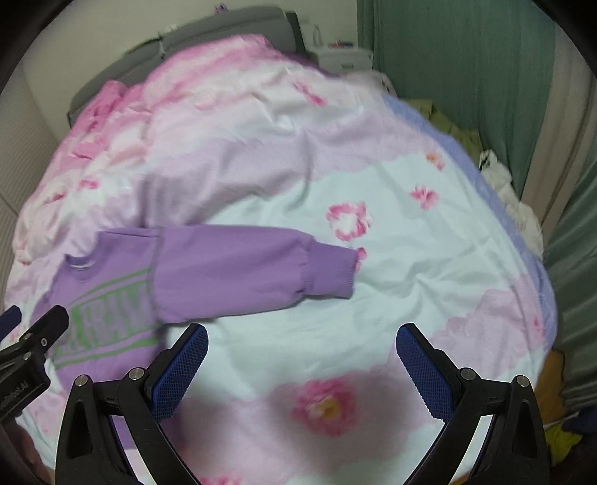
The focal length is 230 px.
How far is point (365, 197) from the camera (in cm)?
31.8
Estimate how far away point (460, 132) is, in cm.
85.4
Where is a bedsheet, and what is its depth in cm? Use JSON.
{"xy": [233, 133], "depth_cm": 32.9}
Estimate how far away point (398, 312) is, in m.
0.250
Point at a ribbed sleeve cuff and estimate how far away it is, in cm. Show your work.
Location: (328, 273)
Edge pixels: (326, 294), (333, 245)
Size in pixels = √((333 − 326)² + (294 − 245)²) = 49 px
Physical size ≈ 5.8 cm
Distance = focal length × physical size / size in pixels = 230 × 5.8 / 49 = 27.2 cm
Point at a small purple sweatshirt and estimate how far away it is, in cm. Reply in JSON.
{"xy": [141, 280], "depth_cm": 28.0}
